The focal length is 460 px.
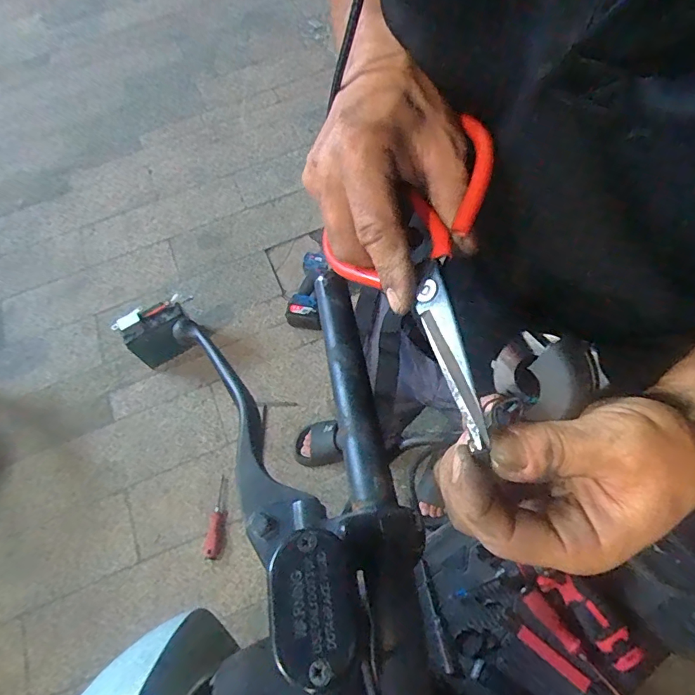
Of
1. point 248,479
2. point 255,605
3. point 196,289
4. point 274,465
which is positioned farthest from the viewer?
point 196,289

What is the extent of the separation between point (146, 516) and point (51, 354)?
52.9cm

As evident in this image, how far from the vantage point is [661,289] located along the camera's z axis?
0.837ft

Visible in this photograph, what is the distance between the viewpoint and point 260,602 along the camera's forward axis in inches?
41.40

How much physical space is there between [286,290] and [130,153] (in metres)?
0.84

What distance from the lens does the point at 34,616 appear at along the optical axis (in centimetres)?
104.9

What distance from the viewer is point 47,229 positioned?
4.833 feet

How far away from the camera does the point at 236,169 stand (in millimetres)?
1678

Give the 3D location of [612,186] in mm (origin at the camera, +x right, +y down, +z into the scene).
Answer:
(128, -77, 221)

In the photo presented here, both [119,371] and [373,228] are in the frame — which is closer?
[373,228]

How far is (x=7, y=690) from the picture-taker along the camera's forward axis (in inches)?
38.54

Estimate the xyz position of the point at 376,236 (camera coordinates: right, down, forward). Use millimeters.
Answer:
(14, -54, 222)

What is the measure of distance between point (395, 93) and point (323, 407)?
1067mm

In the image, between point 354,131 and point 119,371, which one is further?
point 119,371

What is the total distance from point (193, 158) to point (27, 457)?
1142 mm

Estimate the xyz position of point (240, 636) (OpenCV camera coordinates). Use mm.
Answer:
(-242, 652, 1037)

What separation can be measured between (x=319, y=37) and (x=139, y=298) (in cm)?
149.0

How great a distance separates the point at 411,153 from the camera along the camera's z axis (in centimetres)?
23.6

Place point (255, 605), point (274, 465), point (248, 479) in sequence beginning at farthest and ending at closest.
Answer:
1. point (274, 465)
2. point (255, 605)
3. point (248, 479)

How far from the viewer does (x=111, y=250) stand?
1.47 meters

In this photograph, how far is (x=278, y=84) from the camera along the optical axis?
186.1 centimetres

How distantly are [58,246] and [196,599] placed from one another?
1.13 metres

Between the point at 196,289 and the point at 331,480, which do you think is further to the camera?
the point at 196,289
